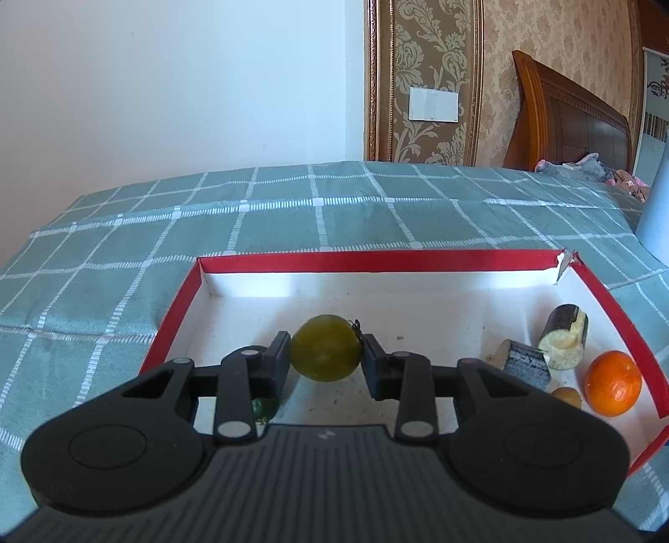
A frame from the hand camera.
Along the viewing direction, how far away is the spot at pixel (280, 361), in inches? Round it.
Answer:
4 inches
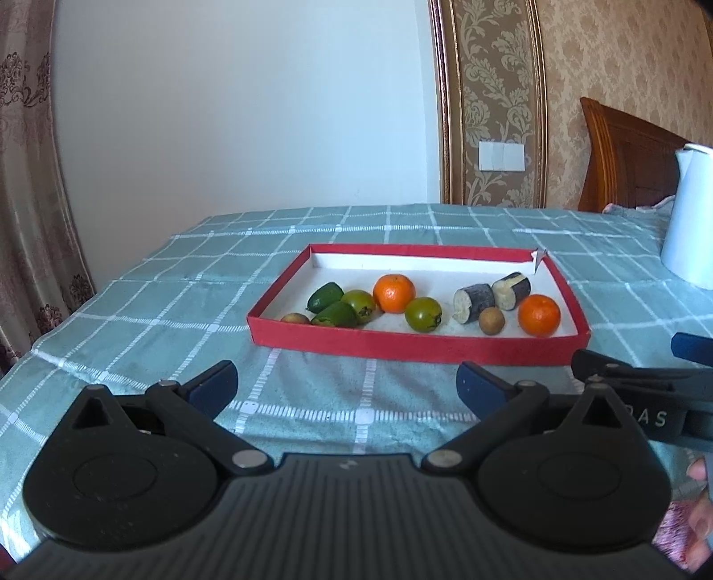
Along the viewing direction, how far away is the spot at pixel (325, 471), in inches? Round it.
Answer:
2 inches
